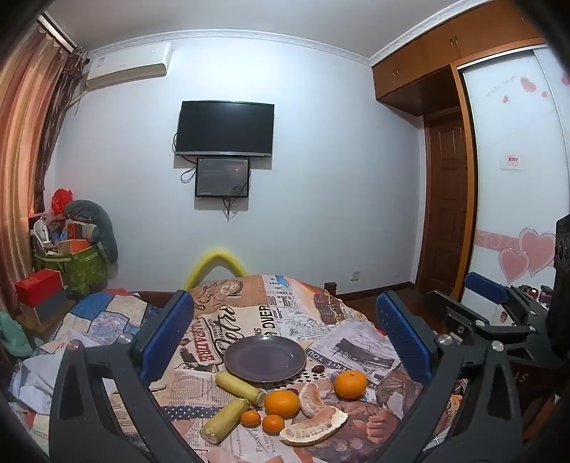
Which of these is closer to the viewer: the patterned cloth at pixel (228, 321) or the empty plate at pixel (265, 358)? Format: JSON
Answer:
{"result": "empty plate"}
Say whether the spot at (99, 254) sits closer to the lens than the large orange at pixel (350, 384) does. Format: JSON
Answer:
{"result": false}
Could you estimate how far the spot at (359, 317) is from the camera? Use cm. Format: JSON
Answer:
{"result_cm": 76.3}
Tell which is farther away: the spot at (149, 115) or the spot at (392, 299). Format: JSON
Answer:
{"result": "spot at (149, 115)"}
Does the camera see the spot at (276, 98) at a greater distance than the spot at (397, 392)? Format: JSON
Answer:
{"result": true}
